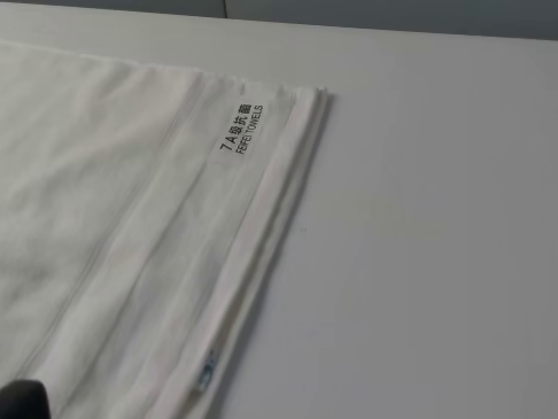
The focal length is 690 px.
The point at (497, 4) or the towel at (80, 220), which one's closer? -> the towel at (80, 220)
